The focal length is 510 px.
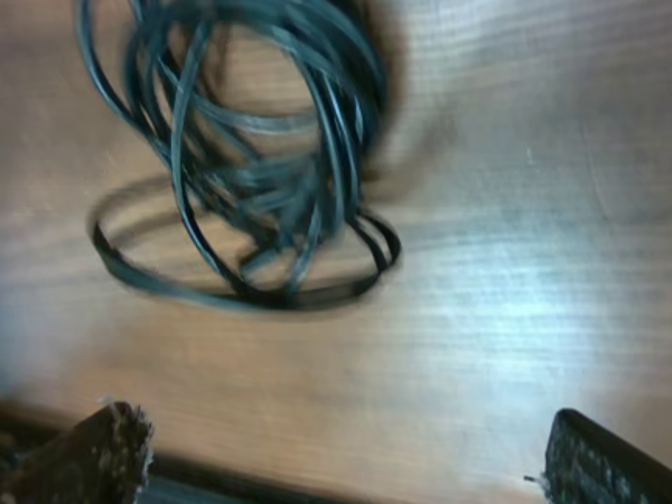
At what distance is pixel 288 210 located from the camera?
214mm

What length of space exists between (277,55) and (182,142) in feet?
0.17

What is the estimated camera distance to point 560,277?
0.19 meters

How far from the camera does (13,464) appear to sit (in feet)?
1.42

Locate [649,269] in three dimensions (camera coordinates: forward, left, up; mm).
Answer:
(176, -113, -6)

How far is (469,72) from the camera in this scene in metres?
0.17

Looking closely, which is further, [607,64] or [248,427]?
[248,427]

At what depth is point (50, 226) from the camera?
302 mm

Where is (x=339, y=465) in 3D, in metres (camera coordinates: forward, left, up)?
(0.311, -0.003, -0.132)

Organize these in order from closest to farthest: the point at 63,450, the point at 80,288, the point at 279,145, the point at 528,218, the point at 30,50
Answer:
1. the point at 63,450
2. the point at 528,218
3. the point at 279,145
4. the point at 30,50
5. the point at 80,288

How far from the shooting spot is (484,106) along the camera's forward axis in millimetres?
171

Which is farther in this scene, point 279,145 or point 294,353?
point 294,353

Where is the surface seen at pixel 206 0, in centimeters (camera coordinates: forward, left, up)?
(16.8, 4.3, 8.4)

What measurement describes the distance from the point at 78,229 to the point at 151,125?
0.357ft

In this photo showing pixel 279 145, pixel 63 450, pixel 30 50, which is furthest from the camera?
pixel 30 50

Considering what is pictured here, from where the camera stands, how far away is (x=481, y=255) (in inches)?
7.88

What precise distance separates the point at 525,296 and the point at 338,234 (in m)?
0.08

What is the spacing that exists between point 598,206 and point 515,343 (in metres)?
0.07

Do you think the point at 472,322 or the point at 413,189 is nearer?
the point at 413,189

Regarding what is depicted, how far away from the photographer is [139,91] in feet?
0.67

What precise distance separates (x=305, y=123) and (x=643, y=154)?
121 mm

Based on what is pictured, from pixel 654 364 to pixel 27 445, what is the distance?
466 millimetres

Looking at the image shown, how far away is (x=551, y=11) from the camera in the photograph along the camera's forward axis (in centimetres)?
14.9
